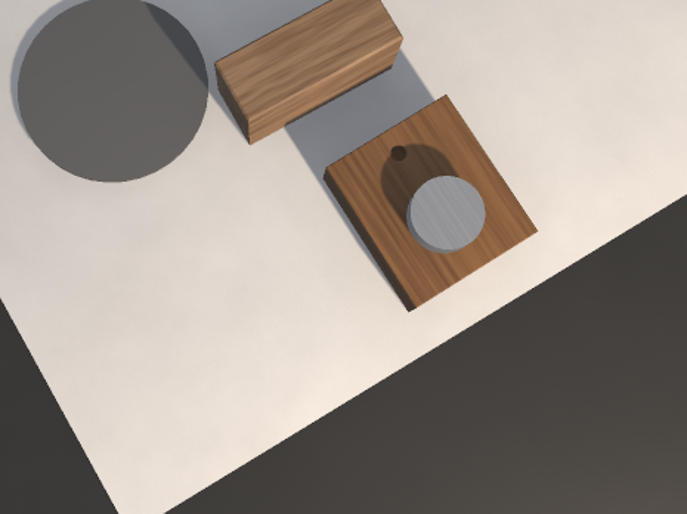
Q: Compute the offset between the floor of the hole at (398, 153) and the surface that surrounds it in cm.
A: 1.0 cm.
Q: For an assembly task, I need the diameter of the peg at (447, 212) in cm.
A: 3.5 cm.
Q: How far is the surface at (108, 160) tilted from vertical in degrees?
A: 90°.
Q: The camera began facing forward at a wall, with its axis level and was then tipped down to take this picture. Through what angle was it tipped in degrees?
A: 82°.
